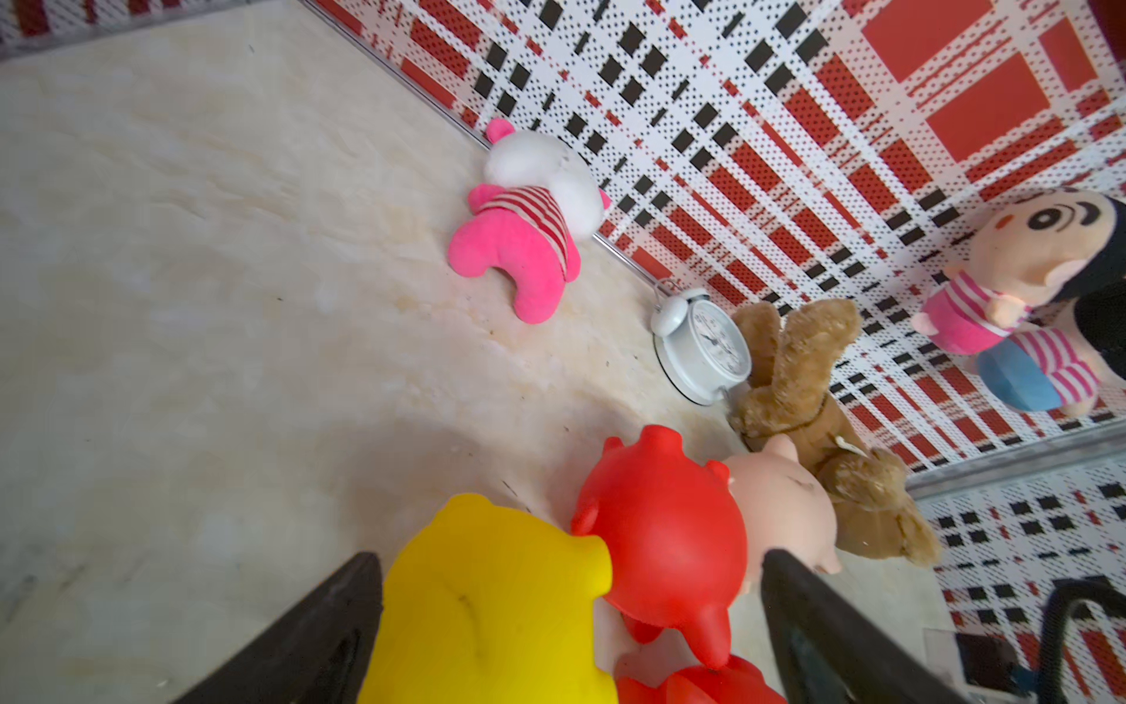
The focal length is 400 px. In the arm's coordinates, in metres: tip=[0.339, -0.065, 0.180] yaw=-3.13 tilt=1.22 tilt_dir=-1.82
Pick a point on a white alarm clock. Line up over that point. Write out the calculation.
White alarm clock: pixel (698, 338)
Spot straight below the gripper: (438, 612)
Offset right in the picture: about 0.250 m
Offset up in the picture: about 0.259 m
Picture right, in the arm's axes = (cos(yaw), sin(yaw)) = (cos(-3.13), sin(-3.13)) = (-1.000, -0.012)
Picture up, in the arm's axes = (-sin(yaw), cos(yaw)) = (0.012, -1.000)
Move = offset right * picture right + offset up * picture up = 0.250 * (-1.000, -0.012) + 0.259 * (0.012, -1.000) = (-0.247, -0.262) m
Target = tip + move = (0.339, -0.065) + (-0.247, -0.262) = (0.092, -0.327) m
Length of the move = sqrt((-0.247)^2 + (-0.262)^2) = 0.360 m
Lined up before moving (within 0.02 m)? 0.360 >= 0.02, so no
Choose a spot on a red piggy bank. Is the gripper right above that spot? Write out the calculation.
Red piggy bank: pixel (658, 504)
Spot straight below the gripper: (438, 612)
Offset right in the picture: about 0.123 m
Offset up in the picture: about 0.060 m
Picture right, in the arm's axes = (cos(yaw), sin(yaw)) = (cos(-3.13), sin(-3.13)) = (-1.000, -0.012)
Picture up, in the arm's axes = (-sin(yaw), cos(yaw)) = (0.012, -1.000)
Move = offset right * picture right + offset up * picture up = 0.123 * (-1.000, -0.012) + 0.060 * (0.012, -1.000) = (-0.122, -0.061) m
Target = tip + move = (0.339, -0.065) + (-0.122, -0.061) = (0.217, -0.126) m
Length of the move = sqrt((-0.122)^2 + (-0.061)^2) = 0.136 m
Lined up (within 0.02 m)? 0.136 >= 0.02, so no
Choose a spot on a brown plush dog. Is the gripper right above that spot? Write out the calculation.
Brown plush dog: pixel (787, 404)
Spot straight below the gripper: (438, 612)
Offset right in the picture: about 0.350 m
Offset up in the picture: about 0.203 m
Picture right, in the arm's axes = (cos(yaw), sin(yaw)) = (cos(-3.13), sin(-3.13)) = (-1.000, -0.012)
Picture up, in the arm's axes = (-sin(yaw), cos(yaw)) = (0.012, -1.000)
Move = offset right * picture right + offset up * picture up = 0.350 * (-1.000, -0.012) + 0.203 * (0.012, -1.000) = (-0.348, -0.207) m
Target = tip + move = (0.339, -0.065) + (-0.348, -0.207) = (-0.009, -0.272) m
Length of the move = sqrt((-0.348)^2 + (-0.207)^2) = 0.405 m
Lined up (within 0.02 m)? 0.405 >= 0.02, so no
